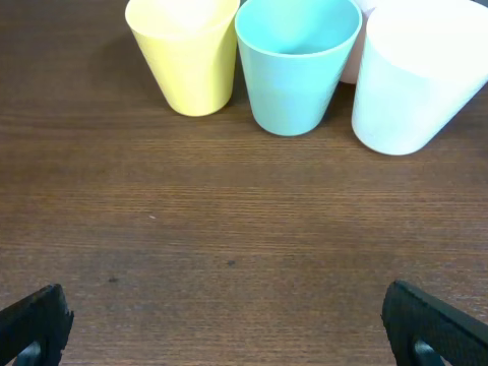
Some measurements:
1. The blue cup at pixel 297,34: how far in front of the fingers, along the direction the hand points? Report lengths in cm.
19.9 centimetres.
2. Lining up with the blue cup at pixel 297,34 — what's the left/right and up/down move for the gripper? Report lengths in cm.
Right 5.0 centimetres / up 6.5 centimetres.
3. to reach the yellow cup at pixel 193,66 the gripper should move how much each direction in its frame
Report lengths in cm.
Left 2.5 centimetres / up 4.5 centimetres / forward 16.9 centimetres.
4. What advance is still needed to bring the fingertips level with the white cup at pixel 439,44? Report lengths in cm.
14.1 centimetres.
